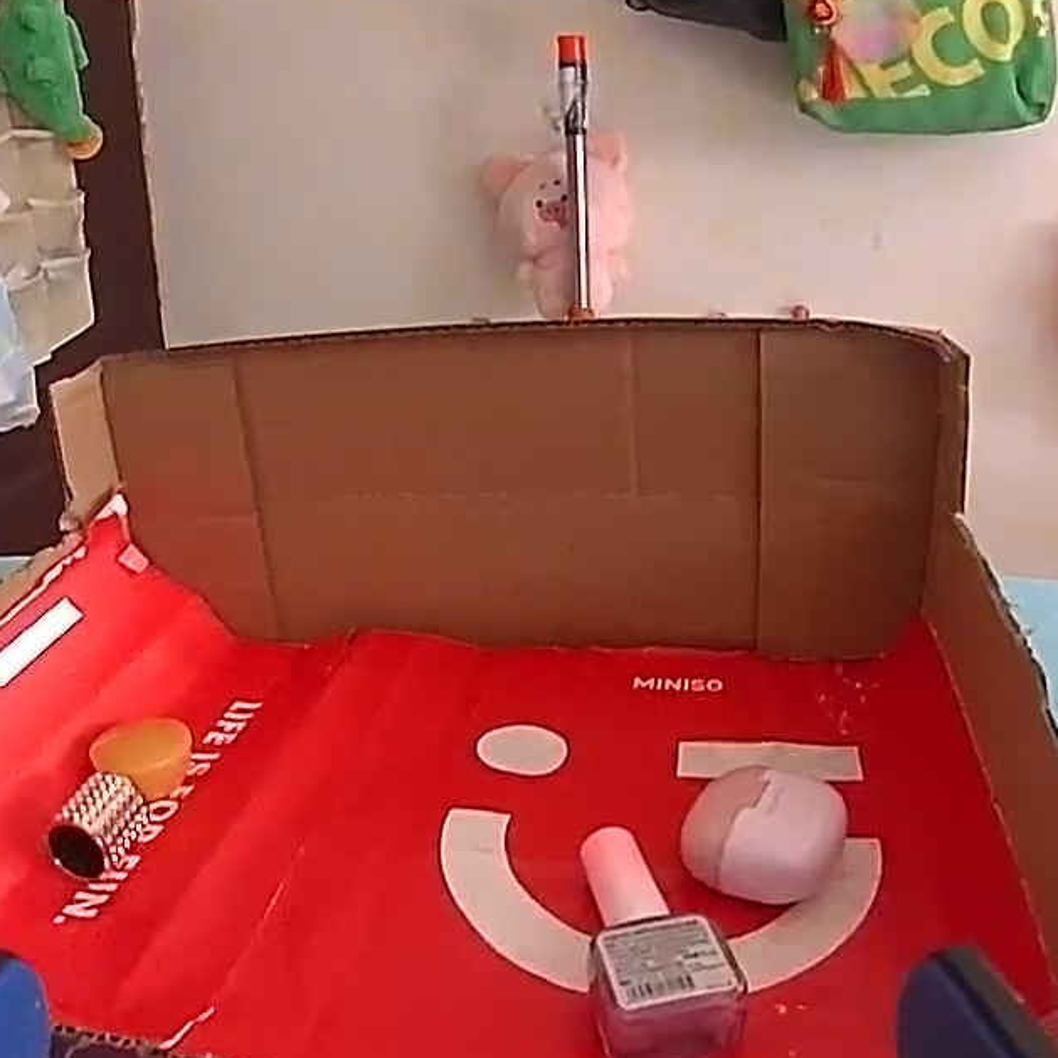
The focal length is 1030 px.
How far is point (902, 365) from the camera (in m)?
0.345
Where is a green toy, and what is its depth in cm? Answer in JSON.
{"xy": [31, 42], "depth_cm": 101.5}
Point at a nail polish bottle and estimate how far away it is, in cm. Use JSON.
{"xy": [666, 991], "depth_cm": 22.8}
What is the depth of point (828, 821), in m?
0.281
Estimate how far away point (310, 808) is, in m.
0.337
